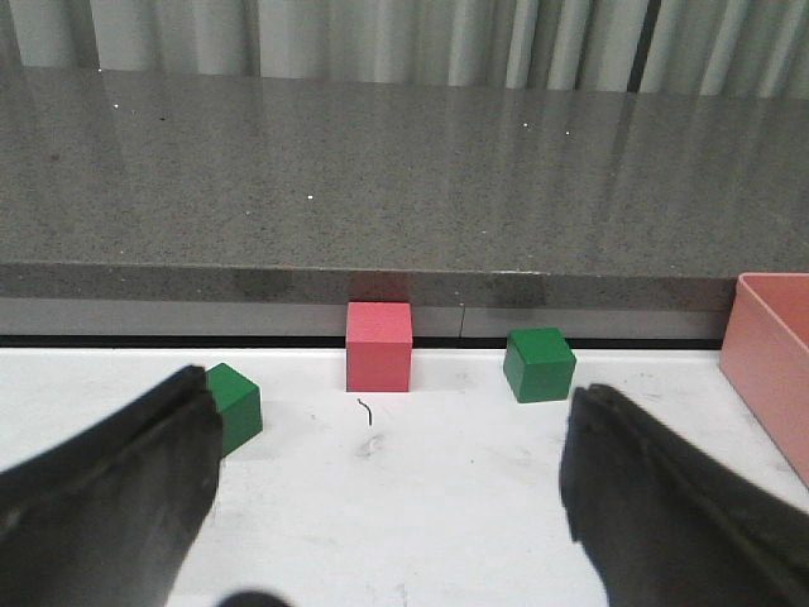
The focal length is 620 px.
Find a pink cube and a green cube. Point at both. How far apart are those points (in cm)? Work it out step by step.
Pink cube: pixel (381, 328), depth: about 56.3 cm
Green cube: pixel (540, 361), depth: about 55.3 cm
Difference in the image plane: about 14.5 cm
Depth difference = 56.3 - 55.3 = 1.0 cm
Distance = sqrt(difference in the image plane^2 + depth difference^2) = sqrt(14.5^2 + 1.0^2) = 14.5 cm
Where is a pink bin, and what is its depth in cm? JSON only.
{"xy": [765, 348], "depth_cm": 55.1}
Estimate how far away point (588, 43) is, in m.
1.138
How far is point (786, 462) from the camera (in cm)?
52.8
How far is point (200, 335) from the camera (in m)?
0.625
